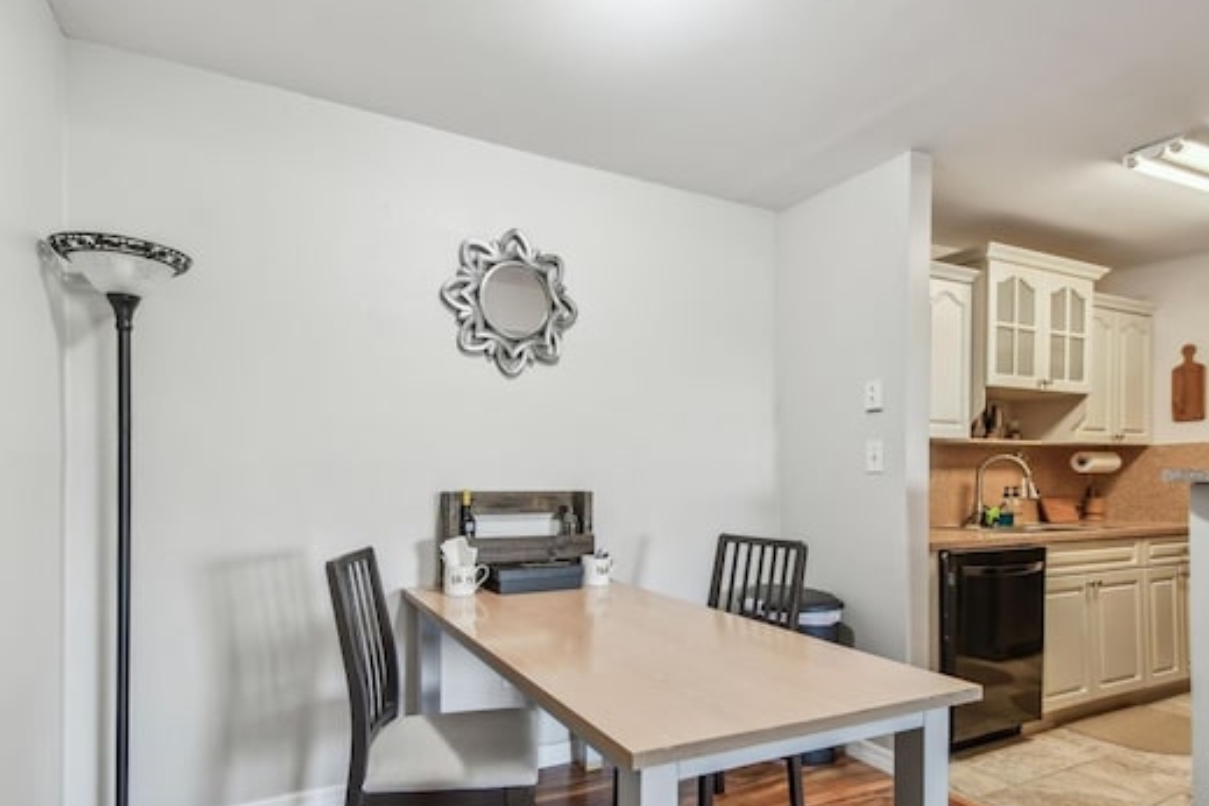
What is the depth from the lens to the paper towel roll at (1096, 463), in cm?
403.1
